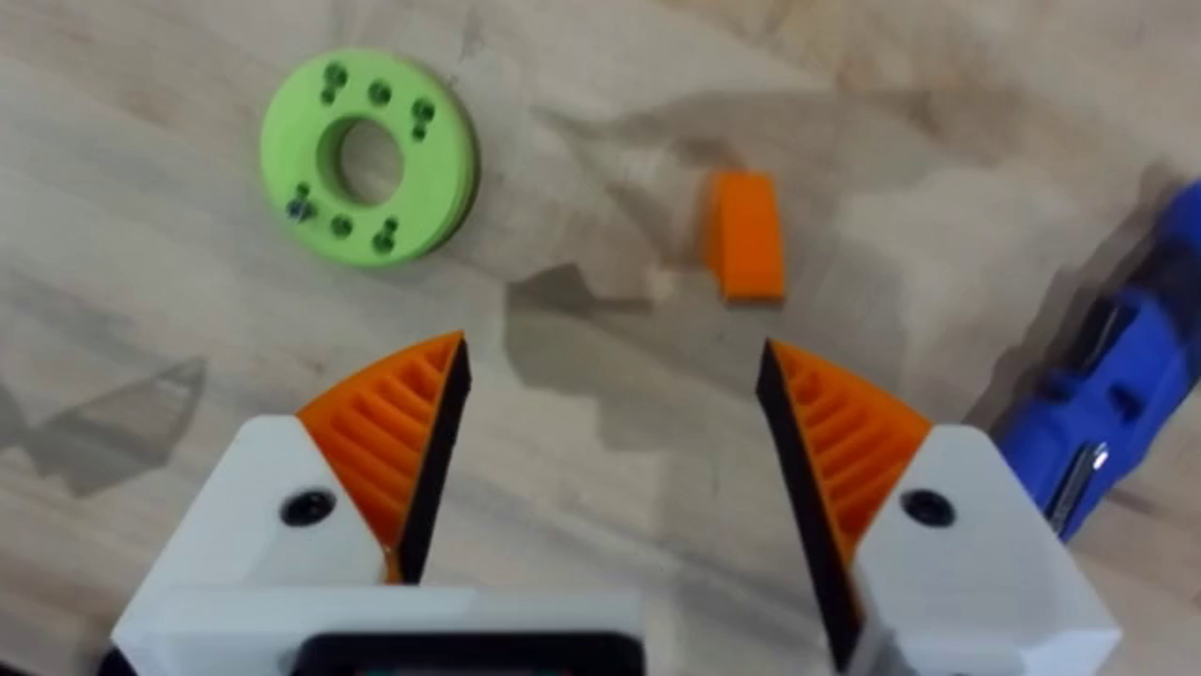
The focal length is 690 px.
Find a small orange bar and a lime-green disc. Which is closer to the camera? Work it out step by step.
Small orange bar: at (744, 237), depth ~ 23.5 cm
Lime-green disc: at (351, 85), depth ~ 28.0 cm
Depths: 23.5 < 28.0
Closer to the camera: small orange bar
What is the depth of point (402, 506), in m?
0.13
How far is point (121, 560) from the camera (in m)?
0.37
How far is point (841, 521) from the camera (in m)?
0.12
